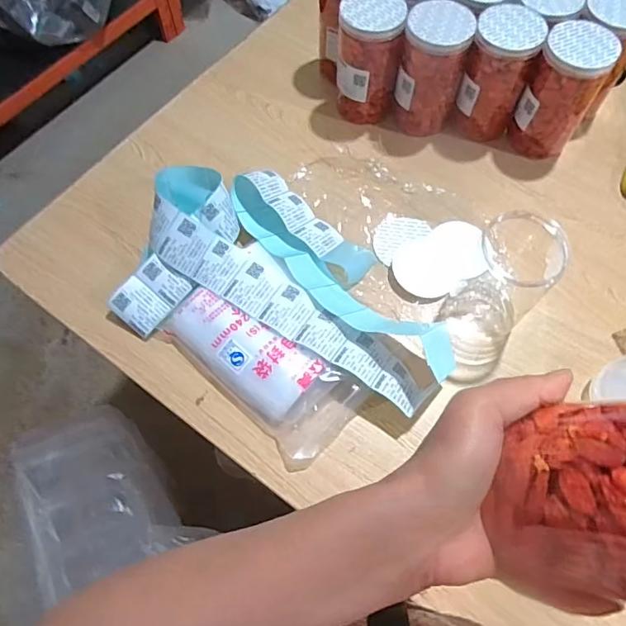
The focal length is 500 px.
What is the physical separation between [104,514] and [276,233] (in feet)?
1.568

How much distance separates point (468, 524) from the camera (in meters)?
0.220

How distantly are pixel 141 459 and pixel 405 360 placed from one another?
486 mm

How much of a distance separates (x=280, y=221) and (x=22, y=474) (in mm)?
607

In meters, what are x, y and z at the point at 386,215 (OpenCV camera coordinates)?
(0.096, -0.128, 0.658)

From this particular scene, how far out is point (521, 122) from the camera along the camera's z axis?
0.679 m

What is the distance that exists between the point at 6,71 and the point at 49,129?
18.4 cm

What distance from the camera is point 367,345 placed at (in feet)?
1.822

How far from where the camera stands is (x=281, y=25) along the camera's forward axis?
817 mm

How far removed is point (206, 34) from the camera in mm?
1884

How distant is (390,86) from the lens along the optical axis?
2.240 ft

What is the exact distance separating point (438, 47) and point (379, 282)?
0.288 metres

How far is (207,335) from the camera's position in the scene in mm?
558

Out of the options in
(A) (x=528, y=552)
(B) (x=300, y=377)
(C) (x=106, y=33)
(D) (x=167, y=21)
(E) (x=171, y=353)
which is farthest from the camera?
(D) (x=167, y=21)

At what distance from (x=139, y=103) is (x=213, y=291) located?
1517 millimetres

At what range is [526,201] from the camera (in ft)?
2.230

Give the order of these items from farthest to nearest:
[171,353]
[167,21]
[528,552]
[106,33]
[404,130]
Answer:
[167,21] > [106,33] > [404,130] > [171,353] > [528,552]

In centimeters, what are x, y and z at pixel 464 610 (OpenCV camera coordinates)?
(14.8, 29.1, 48.9)

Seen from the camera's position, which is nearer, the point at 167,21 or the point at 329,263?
the point at 329,263

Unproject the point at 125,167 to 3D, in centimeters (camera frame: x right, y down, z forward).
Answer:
(-25.8, -20.0, 68.5)

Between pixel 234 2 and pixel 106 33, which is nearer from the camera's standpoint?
pixel 106 33

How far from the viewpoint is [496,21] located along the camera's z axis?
603 mm

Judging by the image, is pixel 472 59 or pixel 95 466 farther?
pixel 95 466
